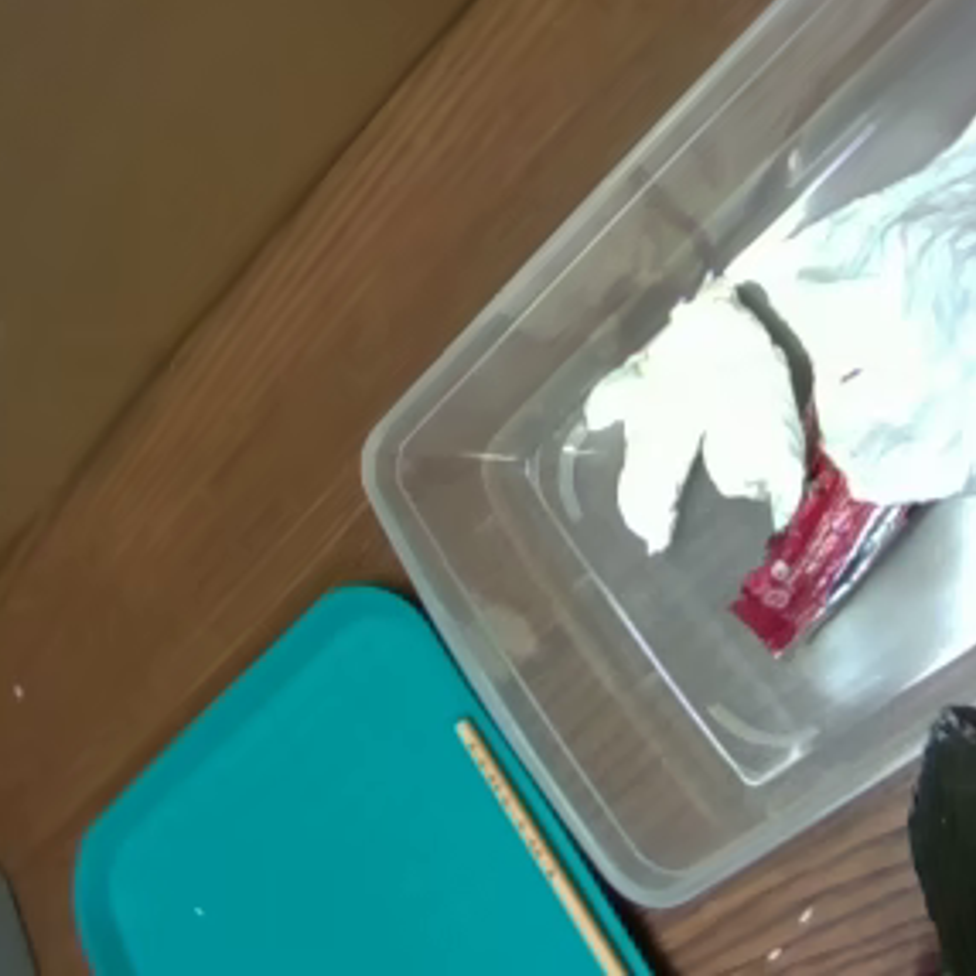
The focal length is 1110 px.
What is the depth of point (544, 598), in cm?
47.1
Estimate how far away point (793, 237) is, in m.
0.42
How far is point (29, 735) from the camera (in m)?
0.69
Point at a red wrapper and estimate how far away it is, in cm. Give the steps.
Pixel: (841, 530)
Endpoints: (761, 639), (853, 499)
Apparent size = sqrt((853 - 761)**2 + (639 - 499)**2) = 168 px
Real size ~ 5.7 cm
Depth = focal length * real size / apparent size = 1110 * 5.7 / 168 = 37.7 cm
